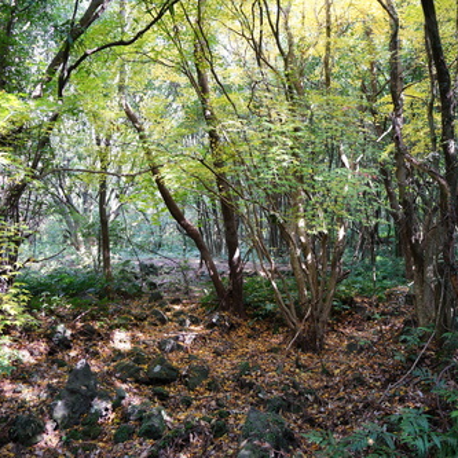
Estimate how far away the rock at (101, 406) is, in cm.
432.2
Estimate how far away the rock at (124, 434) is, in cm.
396.6
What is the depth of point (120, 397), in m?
4.570
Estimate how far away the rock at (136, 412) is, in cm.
427.7
